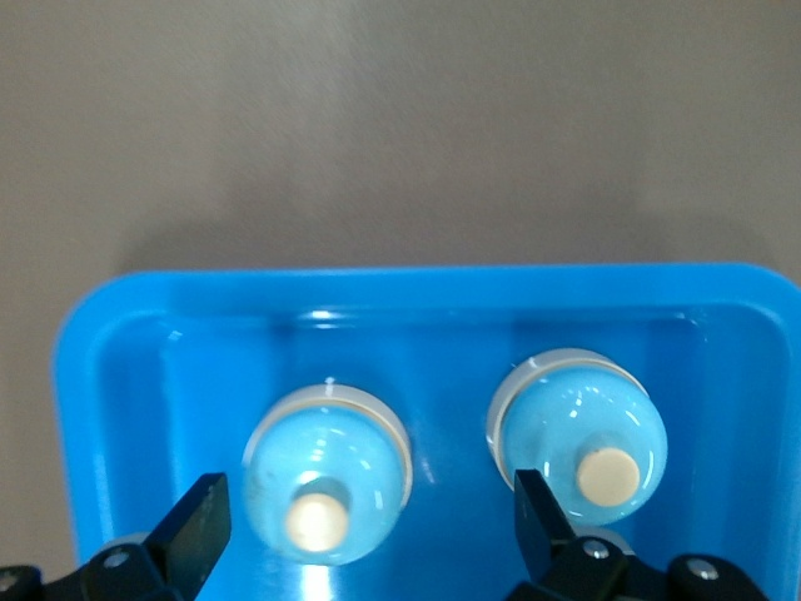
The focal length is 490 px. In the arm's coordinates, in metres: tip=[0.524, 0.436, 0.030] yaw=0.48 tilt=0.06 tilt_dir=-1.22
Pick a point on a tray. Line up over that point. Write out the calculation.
Tray: at (173, 362)
Going straight down, the gripper lands at: (371, 478)
Offset right in the image ≈ -0.079 m
Offset up in the image ≈ 0.032 m
Image right, in the arm's axes = (cos(yaw), sin(yaw)) = (cos(0.48), sin(0.48)) = (0.887, 0.462)
Image up, in the arm's axes = (-sin(yaw), cos(yaw)) = (-0.462, 0.887)
Move = offset right * image right + offset up * image up = -0.079 * (0.887, 0.462) + 0.032 * (-0.462, 0.887) = (-0.085, -0.008) m
New position = tip + move = (0.524, 0.436) + (-0.085, -0.008) = (0.439, 0.428) m
Length of the move = sqrt((-0.085)^2 + (-0.008)^2) = 0.085 m
Lined up before the move (within 0.02 m)? 0.085 >= 0.02, so no
